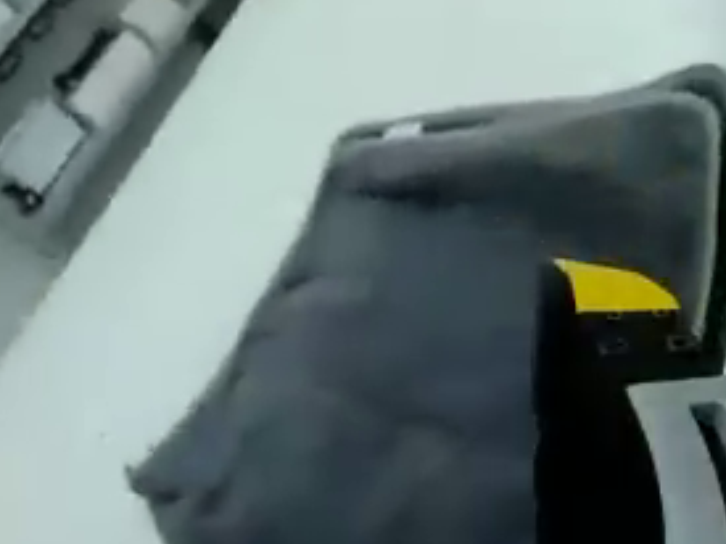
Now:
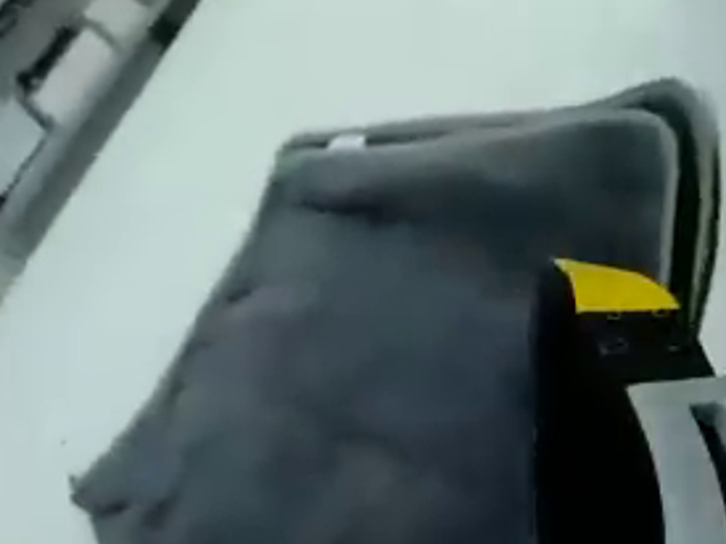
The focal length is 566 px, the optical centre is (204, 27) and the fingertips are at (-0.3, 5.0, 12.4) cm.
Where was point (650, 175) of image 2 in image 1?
[696, 157]
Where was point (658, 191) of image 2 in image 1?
[703, 174]
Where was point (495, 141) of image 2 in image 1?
[547, 125]
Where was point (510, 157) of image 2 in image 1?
[563, 140]
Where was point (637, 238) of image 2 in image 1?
[684, 214]
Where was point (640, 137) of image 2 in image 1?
[685, 120]
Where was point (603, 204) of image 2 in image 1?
[653, 185]
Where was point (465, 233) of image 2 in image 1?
[523, 215]
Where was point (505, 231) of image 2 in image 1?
[558, 212]
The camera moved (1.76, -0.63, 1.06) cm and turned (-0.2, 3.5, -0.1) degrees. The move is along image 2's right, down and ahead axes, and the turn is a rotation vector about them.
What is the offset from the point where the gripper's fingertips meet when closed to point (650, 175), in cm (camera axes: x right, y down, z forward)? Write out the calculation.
Same point in image 1: (696, 157)
Lens distortion: noticeable, but triangulation still works here
Corrected for the turn = (696, 157) rotated by (0.2, -3.5, 0.1) degrees = (638, 149)
Shift in y = 149 - 175 = -26 px
Pixels from centre = 149 - 27 = 122 px
Depth = (focal length * move down - pixels from centre * move ahead) / shift = (566 * (-0.63) - 122 * 1.06) / (-26) = (-356.58 - 129.32) / (-26) = -485.9 / (-26) = 18.7 cm
Right of the camera ≈ 19.9 cm
Down from the camera ≈ 6.6 cm
Offset = (right, down, depth) - fingertips = (19.9, 6.6, 18.7) - (-0.3, 5.0, 12.4) = (20.2, 1.6, 6.3) cm
Between the fingers? no
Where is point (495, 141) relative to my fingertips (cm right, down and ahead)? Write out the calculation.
Same point in image 1: (547, 125)
Lens distortion: too large to triangulate
Depth ≈ 27.0 cm
Right of the camera ≈ 15.5 cm
Down from the camera ≈ 6.1 cm
Offset = (right, down, depth) - fingertips = (15.5, 6.1, 27.0) - (-0.3, 5.0, 12.4) = (15.8, 1.1, 14.6) cm
Between the fingers? no
